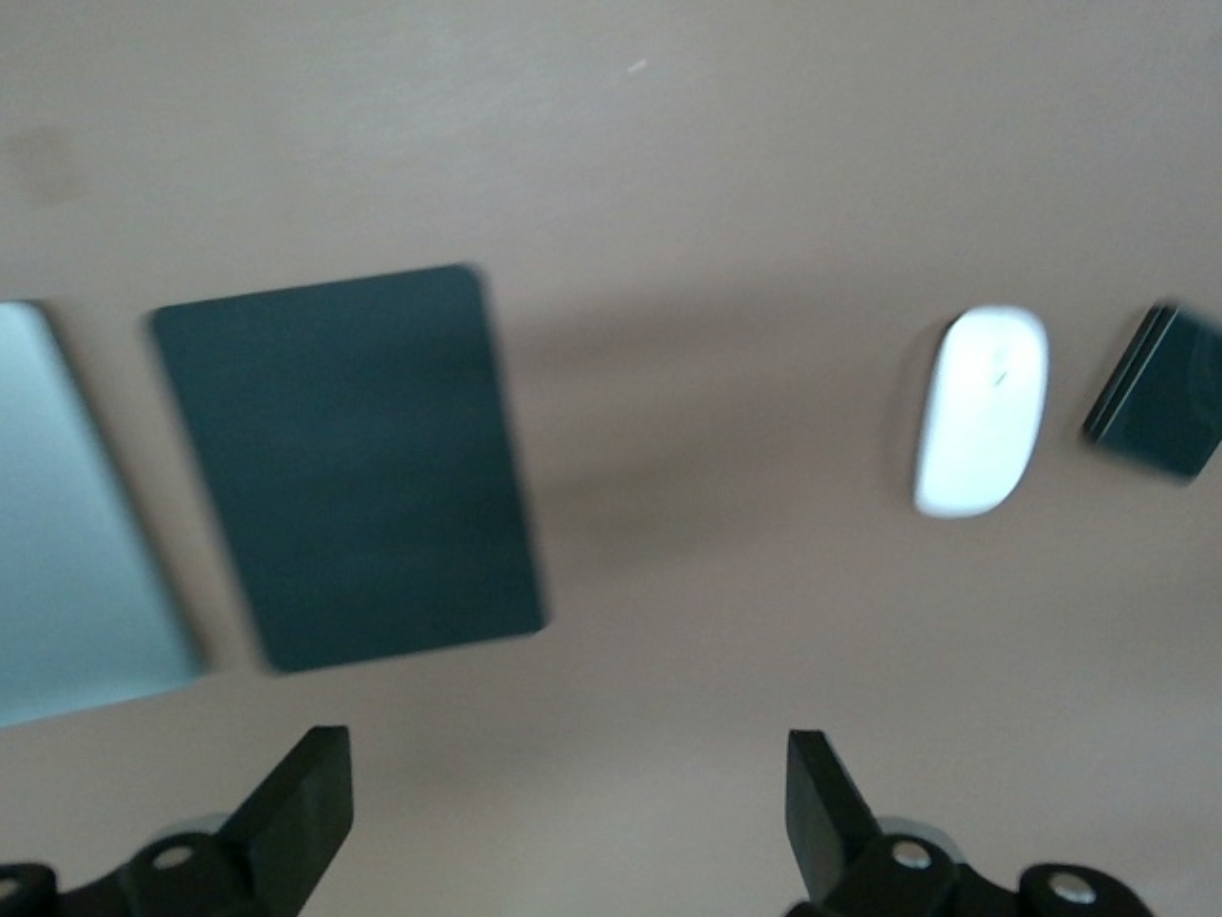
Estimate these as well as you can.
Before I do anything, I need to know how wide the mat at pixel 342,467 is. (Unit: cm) 15.6 centimeters
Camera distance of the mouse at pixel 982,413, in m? 0.393 meters
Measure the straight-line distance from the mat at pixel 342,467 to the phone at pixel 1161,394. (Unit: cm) 44.9 centimeters
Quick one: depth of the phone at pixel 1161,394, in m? 0.410 meters
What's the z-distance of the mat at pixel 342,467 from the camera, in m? 0.382 meters
